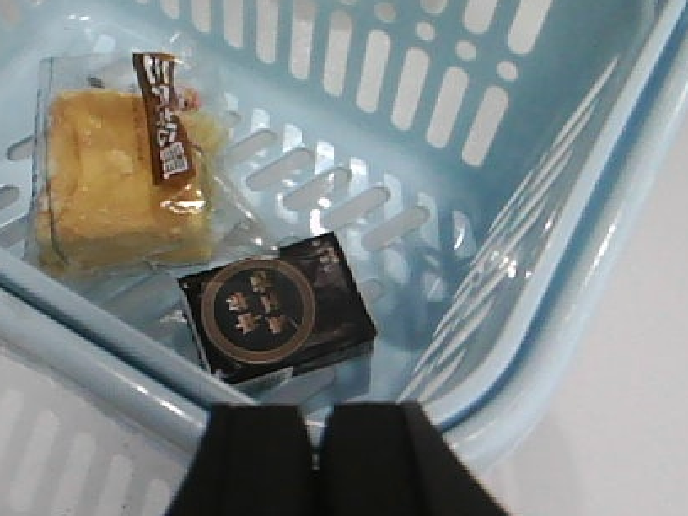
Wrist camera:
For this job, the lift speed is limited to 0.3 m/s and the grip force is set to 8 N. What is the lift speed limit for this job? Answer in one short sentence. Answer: The lift speed limit is 0.3 m/s.
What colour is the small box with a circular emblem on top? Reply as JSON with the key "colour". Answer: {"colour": "black"}
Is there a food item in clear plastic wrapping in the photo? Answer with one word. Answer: Yes
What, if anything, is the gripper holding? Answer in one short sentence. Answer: The gripper is not holding anything.
Estimate depth: the blue basket at pixel (611, 265). In mm, please. Format: JSON Answer: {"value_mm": 203}
